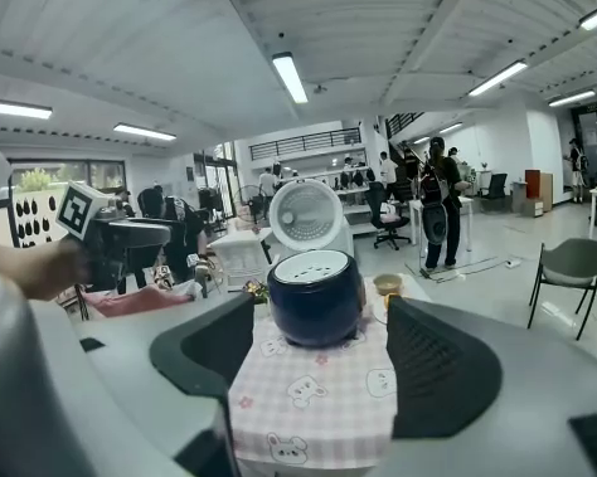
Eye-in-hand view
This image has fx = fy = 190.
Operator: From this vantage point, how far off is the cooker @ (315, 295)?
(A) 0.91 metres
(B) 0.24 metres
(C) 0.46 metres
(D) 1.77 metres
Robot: C
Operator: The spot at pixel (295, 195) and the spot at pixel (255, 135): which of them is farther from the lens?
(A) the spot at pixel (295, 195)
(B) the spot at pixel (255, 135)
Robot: B
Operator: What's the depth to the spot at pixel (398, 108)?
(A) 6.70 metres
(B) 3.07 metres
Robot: B
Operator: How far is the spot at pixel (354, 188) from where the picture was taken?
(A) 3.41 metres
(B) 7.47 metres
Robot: A
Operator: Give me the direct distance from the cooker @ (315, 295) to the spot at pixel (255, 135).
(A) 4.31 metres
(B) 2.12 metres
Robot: A
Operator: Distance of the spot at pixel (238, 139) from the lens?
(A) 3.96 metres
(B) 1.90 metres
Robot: A
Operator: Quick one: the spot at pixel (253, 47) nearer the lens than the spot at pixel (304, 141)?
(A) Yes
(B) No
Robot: A
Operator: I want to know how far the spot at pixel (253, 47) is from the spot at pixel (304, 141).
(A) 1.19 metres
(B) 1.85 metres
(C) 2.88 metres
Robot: C
